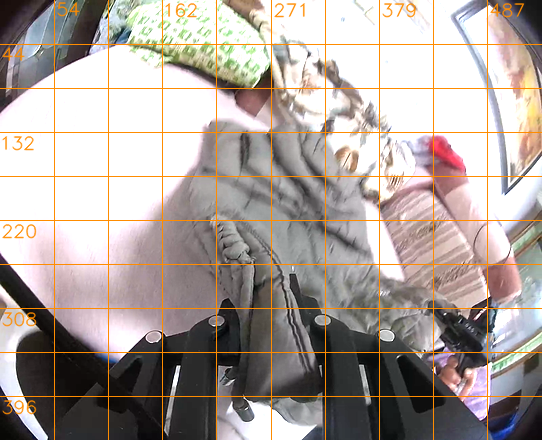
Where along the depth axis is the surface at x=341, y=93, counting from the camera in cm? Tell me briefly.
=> 67.7 centimetres from the camera.
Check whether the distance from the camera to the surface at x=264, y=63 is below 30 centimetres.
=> No.
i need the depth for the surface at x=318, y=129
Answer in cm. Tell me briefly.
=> Estimated at 68.7 centimetres.
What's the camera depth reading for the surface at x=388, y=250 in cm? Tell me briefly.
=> Roughly 78.2 centimetres from the viewpoint.
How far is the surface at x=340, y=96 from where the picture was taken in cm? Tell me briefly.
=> It's about 67.6 centimetres away.
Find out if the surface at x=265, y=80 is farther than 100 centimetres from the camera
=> No.
